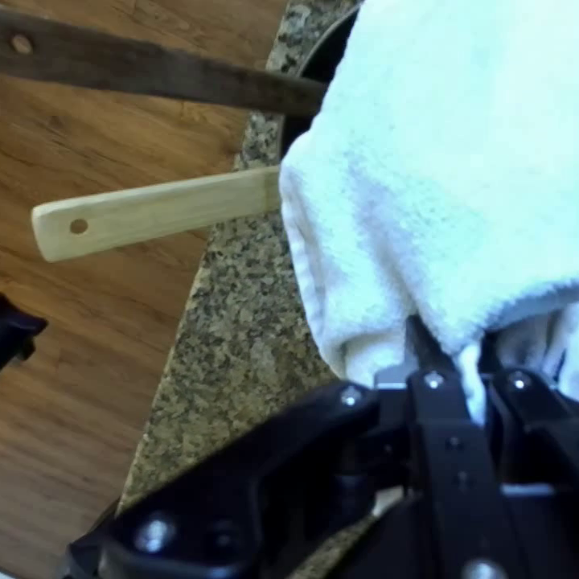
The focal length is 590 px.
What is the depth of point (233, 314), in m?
0.552
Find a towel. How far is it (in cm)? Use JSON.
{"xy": [477, 171], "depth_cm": 14.1}
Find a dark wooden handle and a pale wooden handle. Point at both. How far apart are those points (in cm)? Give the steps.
Dark wooden handle: at (37, 49), depth ≈ 22.7 cm
Pale wooden handle: at (91, 223), depth ≈ 27.2 cm
Gap in the image plane ≈ 6.2 cm
Depth gap = 27.2 - 22.7 = 4.5 cm
Total distance = √(gap in the image plane² + depth gap²) = √(6.2² + 4.5²) = 7.7 cm
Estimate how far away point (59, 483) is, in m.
2.417
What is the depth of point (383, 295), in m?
0.152
